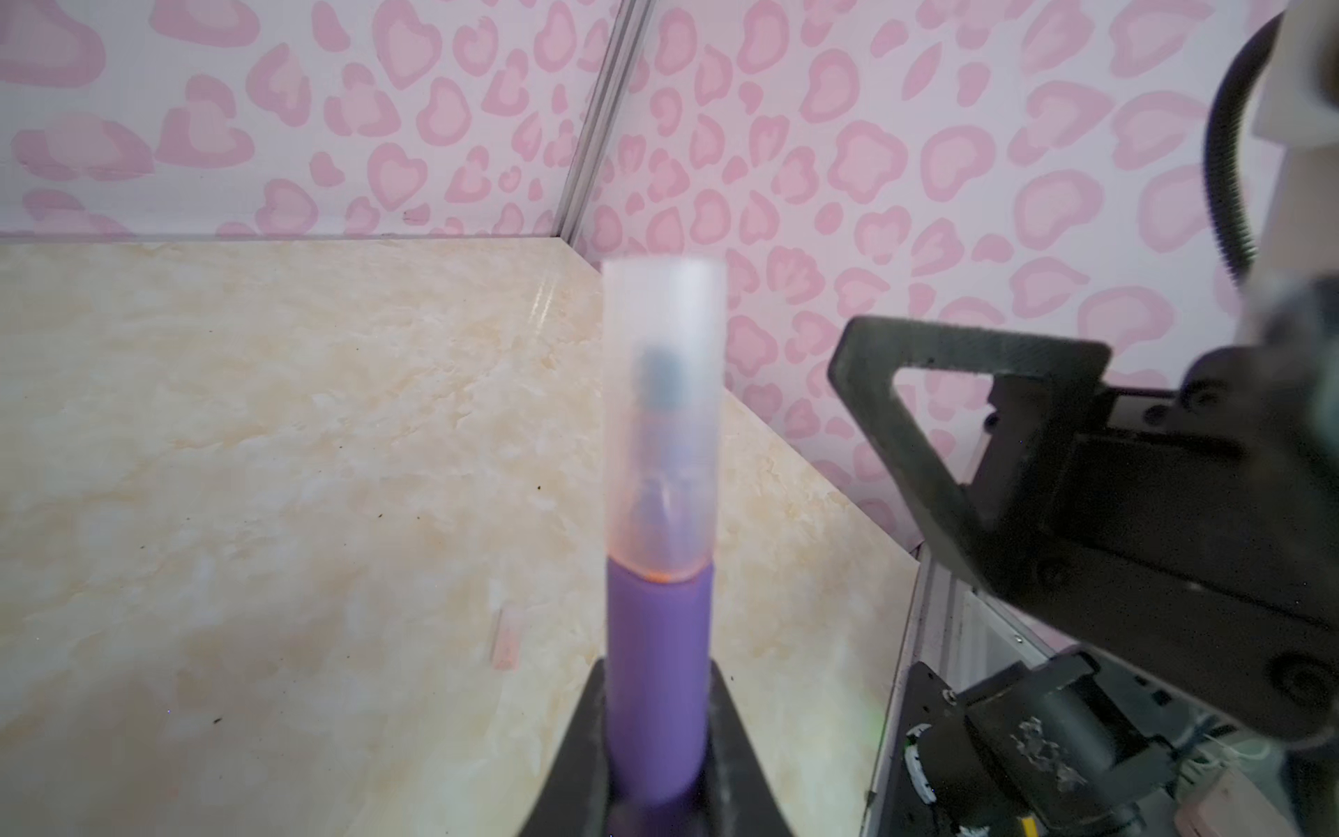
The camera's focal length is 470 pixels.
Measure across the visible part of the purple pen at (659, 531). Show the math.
Physical span ~ 1.4 cm
Opposite edges: (606, 531), (715, 531)
Span in the image = 715 - 606 = 109 px
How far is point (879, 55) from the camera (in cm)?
53.3
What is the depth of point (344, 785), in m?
0.23
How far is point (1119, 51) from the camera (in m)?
0.43
